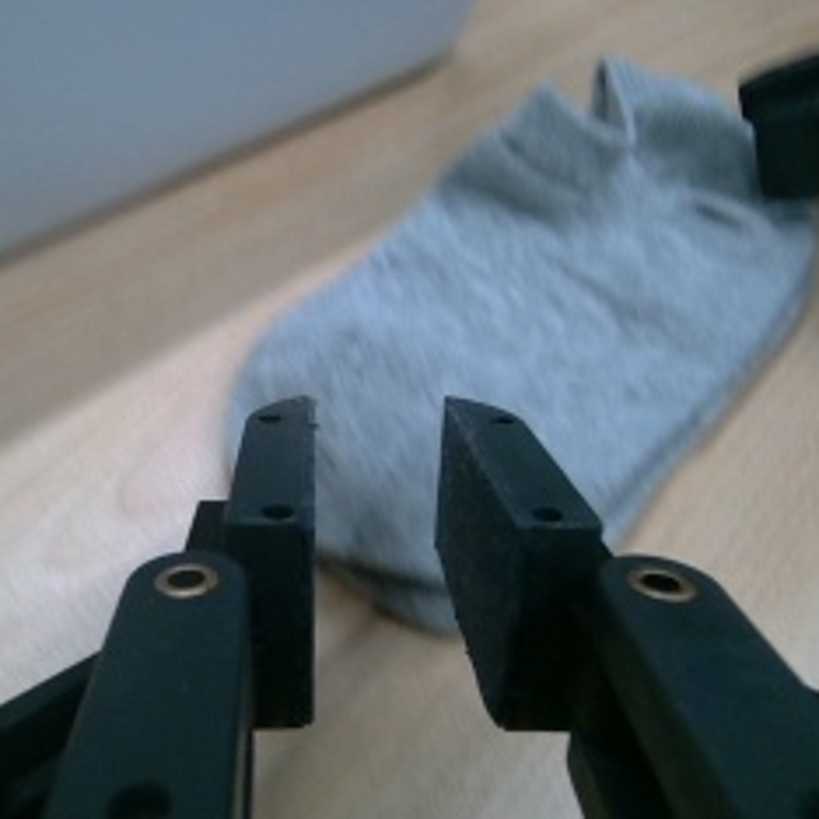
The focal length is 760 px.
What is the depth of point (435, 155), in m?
0.217
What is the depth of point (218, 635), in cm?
5.8
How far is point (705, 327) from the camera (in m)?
0.170
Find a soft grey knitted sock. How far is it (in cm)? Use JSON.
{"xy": [575, 295], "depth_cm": 17.1}
